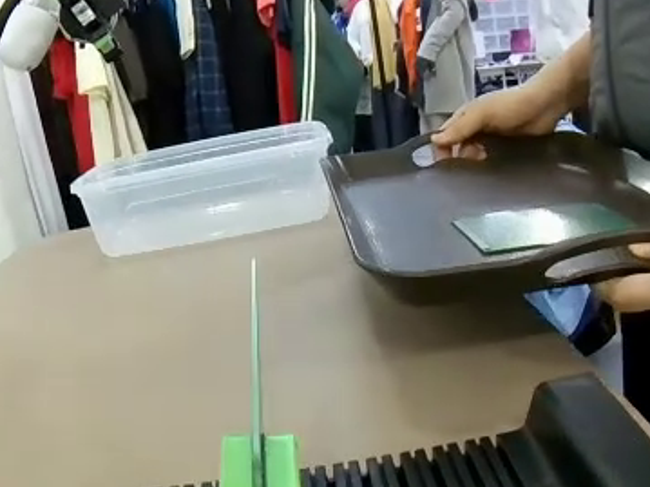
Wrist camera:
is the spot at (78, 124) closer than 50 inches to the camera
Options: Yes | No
No
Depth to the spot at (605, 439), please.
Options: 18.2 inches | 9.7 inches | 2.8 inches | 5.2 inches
9.7 inches
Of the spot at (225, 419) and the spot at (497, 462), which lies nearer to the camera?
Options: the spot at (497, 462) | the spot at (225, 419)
the spot at (497, 462)
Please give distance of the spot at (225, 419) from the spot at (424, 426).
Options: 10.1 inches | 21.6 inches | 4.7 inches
4.7 inches
